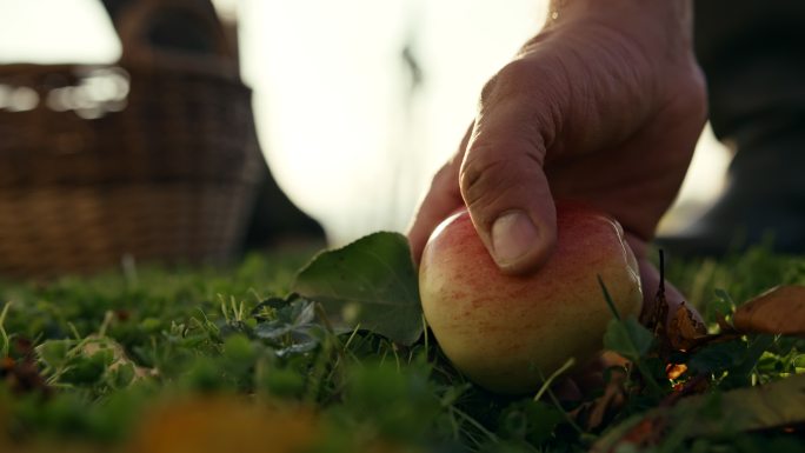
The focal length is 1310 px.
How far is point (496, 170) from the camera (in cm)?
43.1
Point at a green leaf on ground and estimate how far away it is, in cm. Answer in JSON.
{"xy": [367, 286], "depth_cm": 46.6}
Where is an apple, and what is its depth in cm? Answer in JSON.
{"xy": [530, 304], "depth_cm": 41.8}
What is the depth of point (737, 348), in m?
0.404
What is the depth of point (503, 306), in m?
0.421
